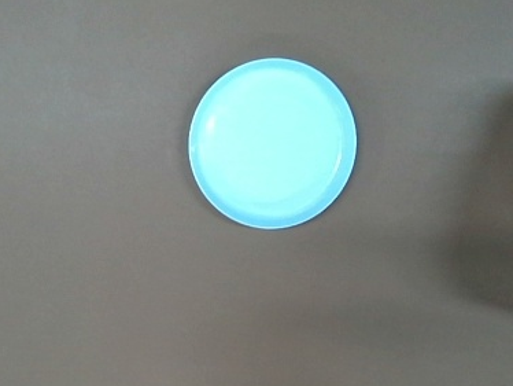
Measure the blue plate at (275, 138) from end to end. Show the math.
True size ~ 18.6 cm
Edge pixels: (212, 203), (333, 83)
Size in pixels = sqrt((333 - 212)**2 + (203 - 83)**2) = 170 px
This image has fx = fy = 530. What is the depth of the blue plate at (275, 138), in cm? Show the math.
Distance from the camera = focal length * true size / size in pixels = 530 * 18.6 / 170 = 58.0 cm
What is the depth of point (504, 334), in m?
0.640
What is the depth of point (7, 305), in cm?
66.5
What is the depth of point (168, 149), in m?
0.616
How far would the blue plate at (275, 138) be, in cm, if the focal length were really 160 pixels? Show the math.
Distance from the camera = focal length * true size / size in pixels = 160 * 18.6 / 170 = 17.5 cm
